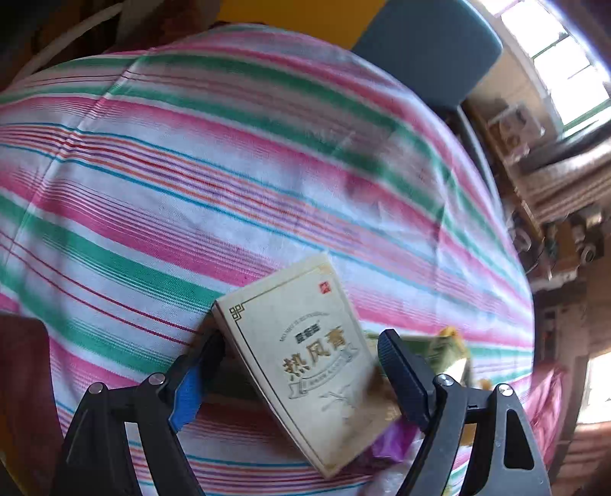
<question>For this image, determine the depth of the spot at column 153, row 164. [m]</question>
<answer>0.123</answer>
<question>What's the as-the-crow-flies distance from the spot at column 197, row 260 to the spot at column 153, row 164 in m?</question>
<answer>0.075</answer>
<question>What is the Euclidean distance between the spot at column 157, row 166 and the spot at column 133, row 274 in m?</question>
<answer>0.072</answer>
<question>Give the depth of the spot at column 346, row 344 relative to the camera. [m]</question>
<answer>0.100</answer>
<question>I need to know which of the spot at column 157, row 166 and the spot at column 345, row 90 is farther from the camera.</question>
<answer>spot at column 345, row 90</answer>
